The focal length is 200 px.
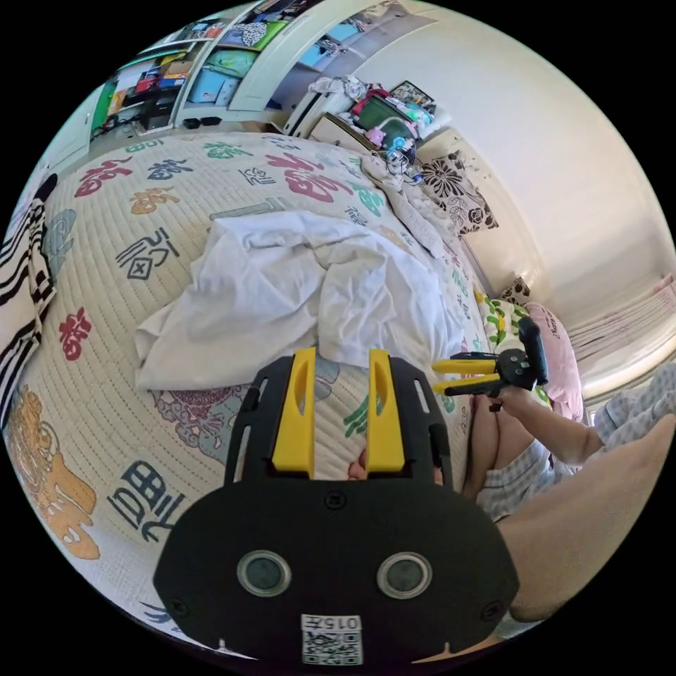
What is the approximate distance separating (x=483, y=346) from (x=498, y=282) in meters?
1.186

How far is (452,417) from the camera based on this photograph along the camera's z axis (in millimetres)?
382

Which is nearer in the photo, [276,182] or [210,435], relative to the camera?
[210,435]

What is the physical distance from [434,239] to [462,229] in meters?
0.869

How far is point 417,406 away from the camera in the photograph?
0.080 m

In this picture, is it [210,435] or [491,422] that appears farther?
[491,422]

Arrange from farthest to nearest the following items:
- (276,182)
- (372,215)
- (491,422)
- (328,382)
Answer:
1. (372,215)
2. (491,422)
3. (276,182)
4. (328,382)

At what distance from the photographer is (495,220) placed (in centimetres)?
103.2

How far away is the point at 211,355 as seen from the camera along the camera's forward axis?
16.0 cm

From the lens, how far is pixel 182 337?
0.469 ft

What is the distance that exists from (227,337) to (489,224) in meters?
1.757

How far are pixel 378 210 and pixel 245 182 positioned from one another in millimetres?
423

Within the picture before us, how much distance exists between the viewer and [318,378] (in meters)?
0.223

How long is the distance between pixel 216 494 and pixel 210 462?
13.1 cm

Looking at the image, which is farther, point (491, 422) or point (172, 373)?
point (491, 422)

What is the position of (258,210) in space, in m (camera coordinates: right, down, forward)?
(-0.124, -0.203, 0.245)

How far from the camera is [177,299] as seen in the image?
14.9cm

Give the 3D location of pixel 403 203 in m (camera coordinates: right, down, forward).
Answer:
(0.231, -0.507, 0.585)

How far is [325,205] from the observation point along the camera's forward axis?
1.159 feet

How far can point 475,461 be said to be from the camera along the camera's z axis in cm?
38.2

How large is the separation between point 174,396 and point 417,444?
7.28 inches

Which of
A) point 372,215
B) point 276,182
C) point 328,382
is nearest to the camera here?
point 328,382

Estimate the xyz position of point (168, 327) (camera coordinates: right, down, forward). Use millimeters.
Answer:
(-153, -15, 136)
